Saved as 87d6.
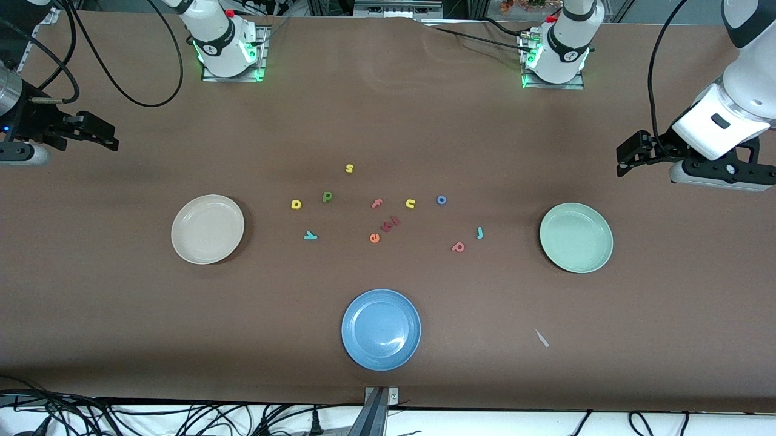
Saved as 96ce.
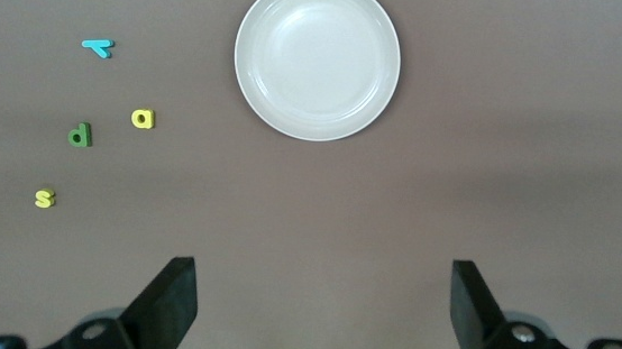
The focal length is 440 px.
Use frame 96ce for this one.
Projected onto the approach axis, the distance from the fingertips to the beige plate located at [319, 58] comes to 38.9cm.
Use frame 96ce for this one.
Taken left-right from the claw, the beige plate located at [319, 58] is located 3.2cm to the left.
